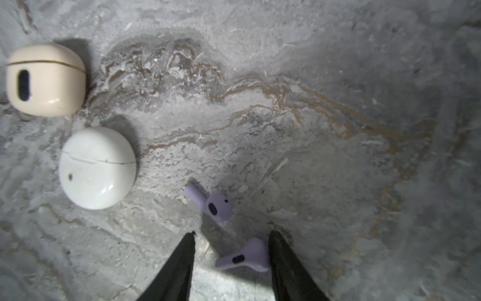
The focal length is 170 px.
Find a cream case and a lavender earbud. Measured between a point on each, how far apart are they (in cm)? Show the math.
Cream case: at (45, 69), depth ≈ 10.6 cm
Lavender earbud: at (216, 206), depth ≈ 9.0 cm
Offset in the image plane ≈ 13.3 cm
Depth offset = 10.6 − 9.0 = 1.6 cm
Distance = √(offset in the image plane² + depth offset²) = √(13.3² + 1.6²) = 13.4 cm
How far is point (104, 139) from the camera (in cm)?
10.2
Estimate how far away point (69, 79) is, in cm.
11.1
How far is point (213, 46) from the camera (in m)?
0.105
